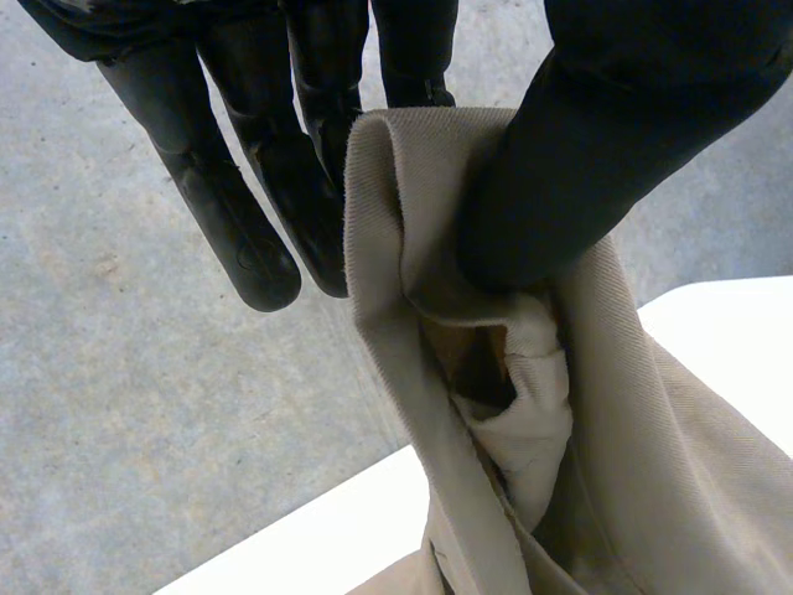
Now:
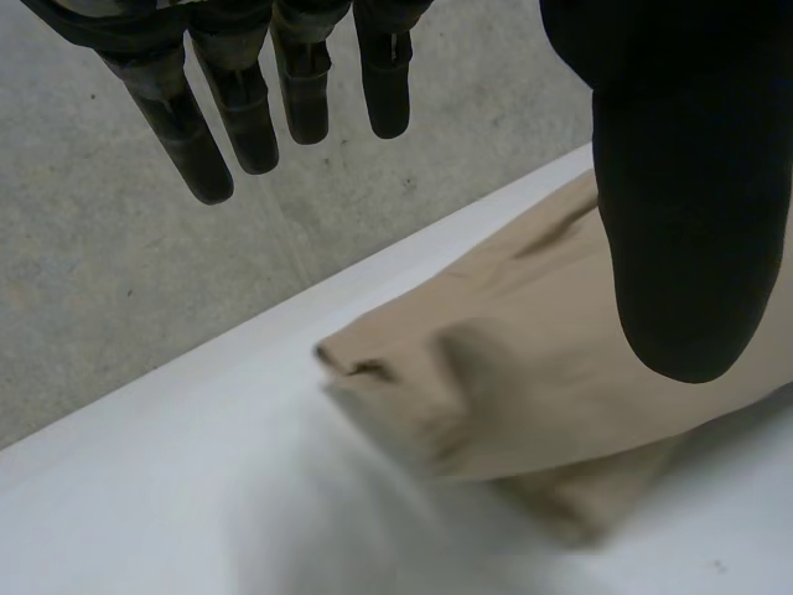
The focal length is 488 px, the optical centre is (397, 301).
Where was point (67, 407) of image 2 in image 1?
[179, 569]
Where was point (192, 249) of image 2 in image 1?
[294, 420]
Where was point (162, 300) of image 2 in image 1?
[266, 467]
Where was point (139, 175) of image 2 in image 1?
[253, 358]
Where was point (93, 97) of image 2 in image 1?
[222, 296]
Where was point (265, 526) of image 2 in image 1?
out of view
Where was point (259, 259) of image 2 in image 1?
[351, 426]
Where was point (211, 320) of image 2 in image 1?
[306, 484]
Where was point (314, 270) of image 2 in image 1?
[400, 434]
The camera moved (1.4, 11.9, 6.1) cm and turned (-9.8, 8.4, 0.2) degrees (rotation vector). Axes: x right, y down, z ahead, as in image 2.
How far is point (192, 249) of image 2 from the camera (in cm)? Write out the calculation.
In image 1: (294, 420)
Lens distortion: small
Corrected for the turn = (294, 420) rotated by (9.8, -8.4, -0.2) degrees = (220, 338)
Parallax in y = 338 - 249 = 89 px
Pixels from centre = 338 - 301 = 37 px
Depth = (focal length · move down - pixels from centre · move ahead) / parallax = (488 · 11.9 - 37 · 6.1) / 89 = (5807.2 - 225.7) / 89 = 5581.5 / 89 = 62.7 cm
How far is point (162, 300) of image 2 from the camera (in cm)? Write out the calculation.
In image 1: (266, 467)
Lens distortion: small
Corrected for the turn = (266, 467) rotated by (9.8, -8.4, -0.2) degrees = (194, 385)
Parallax in y = 385 - 300 = 85 px
Pixels from centre = 385 - 301 = 84 px
Depth = (focal length · move down - pixels from centre · move ahead) / parallax = (488 · 11.9 - 84 · 6.1) / 85 = (5807.2 - 512.4) / 85 = 5294.8 / 85 = 62.3 cm
